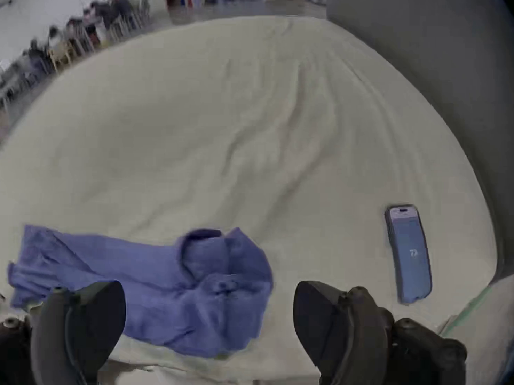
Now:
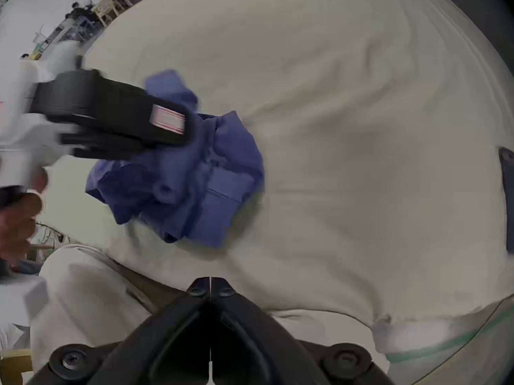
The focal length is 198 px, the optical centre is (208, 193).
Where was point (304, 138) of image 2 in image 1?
[167, 244]
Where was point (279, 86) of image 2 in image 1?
[155, 197]
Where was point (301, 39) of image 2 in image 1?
[182, 145]
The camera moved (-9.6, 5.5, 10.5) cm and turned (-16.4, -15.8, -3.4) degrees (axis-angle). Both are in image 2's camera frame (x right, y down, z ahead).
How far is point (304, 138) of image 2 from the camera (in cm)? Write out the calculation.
Same point in image 1: (167, 244)
Lens distortion: too large to triangulate
Estimated depth ≈ 21.6 cm
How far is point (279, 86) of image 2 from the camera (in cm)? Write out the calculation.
Same point in image 1: (155, 197)
Lens distortion: too large to triangulate
Estimated depth ≈ 24.1 cm
